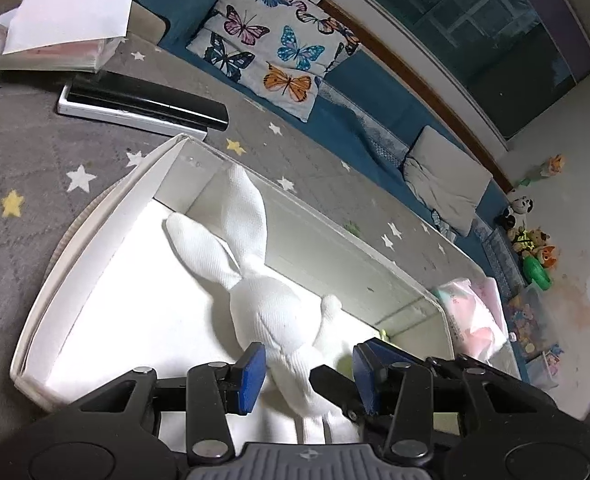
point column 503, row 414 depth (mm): 61
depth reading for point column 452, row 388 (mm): 86
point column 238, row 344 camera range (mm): 217
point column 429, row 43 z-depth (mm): 2168
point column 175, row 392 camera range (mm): 88
